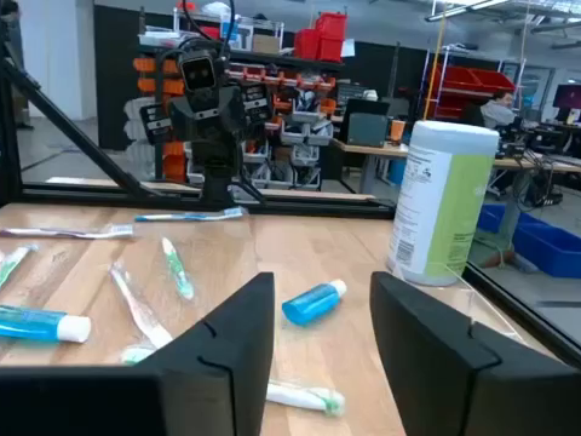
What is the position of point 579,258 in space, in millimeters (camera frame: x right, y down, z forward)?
(1983, 280, 2693)

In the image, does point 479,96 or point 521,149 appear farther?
point 479,96

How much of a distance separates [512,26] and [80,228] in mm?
5724

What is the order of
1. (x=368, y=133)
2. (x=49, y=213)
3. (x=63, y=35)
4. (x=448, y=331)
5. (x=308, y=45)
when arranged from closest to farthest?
(x=448, y=331) < (x=49, y=213) < (x=308, y=45) < (x=368, y=133) < (x=63, y=35)

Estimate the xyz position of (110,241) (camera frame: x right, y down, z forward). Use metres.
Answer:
(-0.263, 0.035, 0.565)

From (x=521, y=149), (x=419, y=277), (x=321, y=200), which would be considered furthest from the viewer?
(x=521, y=149)

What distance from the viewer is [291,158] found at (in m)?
2.379

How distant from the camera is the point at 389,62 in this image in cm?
457.3

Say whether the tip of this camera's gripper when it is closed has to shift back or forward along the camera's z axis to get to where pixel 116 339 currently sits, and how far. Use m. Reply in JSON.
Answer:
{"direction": "forward", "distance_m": 0.254}

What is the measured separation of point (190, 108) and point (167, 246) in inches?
7.92

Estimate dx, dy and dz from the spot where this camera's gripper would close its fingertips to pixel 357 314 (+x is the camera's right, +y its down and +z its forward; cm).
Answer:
(6.9, 9.2, 34.4)

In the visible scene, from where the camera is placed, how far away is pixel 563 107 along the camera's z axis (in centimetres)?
466.4

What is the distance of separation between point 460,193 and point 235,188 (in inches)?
16.55

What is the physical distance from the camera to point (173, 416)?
1.42 inches

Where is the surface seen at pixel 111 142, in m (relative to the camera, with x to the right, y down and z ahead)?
(-1.799, -0.760, 3.891)

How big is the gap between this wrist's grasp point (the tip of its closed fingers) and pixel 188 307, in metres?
0.351

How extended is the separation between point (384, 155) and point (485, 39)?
363.5 centimetres

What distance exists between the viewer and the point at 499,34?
4842 mm

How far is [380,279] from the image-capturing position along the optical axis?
10.1 cm

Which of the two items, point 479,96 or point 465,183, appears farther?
point 479,96

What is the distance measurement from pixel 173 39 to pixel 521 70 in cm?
407.3

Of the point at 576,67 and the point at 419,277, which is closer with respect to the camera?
the point at 419,277

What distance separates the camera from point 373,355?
38.5cm

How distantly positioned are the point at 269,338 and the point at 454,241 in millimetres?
477

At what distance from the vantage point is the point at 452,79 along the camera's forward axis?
3.723m

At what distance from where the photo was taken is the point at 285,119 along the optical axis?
2.301 metres

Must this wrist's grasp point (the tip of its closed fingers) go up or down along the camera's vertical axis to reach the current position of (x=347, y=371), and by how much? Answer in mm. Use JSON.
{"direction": "down", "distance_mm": 122}
